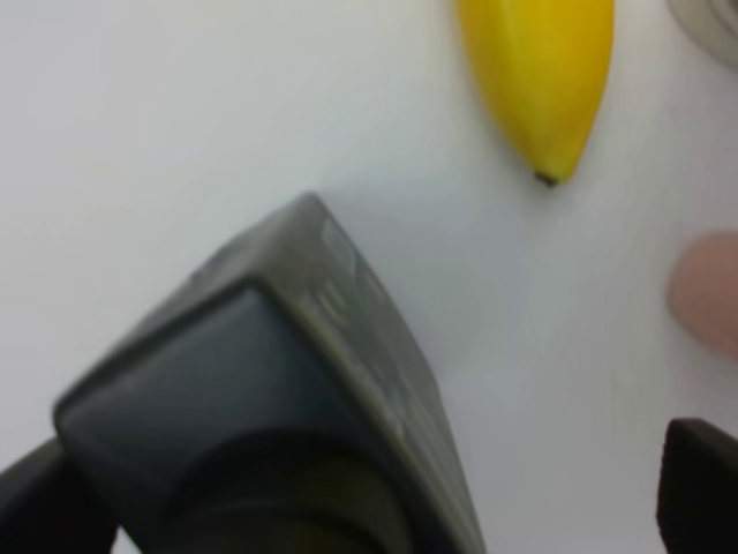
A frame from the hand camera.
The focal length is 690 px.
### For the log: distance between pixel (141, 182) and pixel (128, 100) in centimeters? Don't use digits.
Two centimetres

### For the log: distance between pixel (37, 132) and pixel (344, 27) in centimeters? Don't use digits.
Eight centimetres

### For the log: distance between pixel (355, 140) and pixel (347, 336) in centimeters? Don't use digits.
Nine centimetres

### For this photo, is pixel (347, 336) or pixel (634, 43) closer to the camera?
Pixel (347, 336)

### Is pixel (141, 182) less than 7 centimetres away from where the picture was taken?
No

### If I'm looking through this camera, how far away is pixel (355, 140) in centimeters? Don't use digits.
Eighteen centimetres

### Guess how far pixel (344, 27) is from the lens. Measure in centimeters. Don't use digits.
Seventeen centimetres

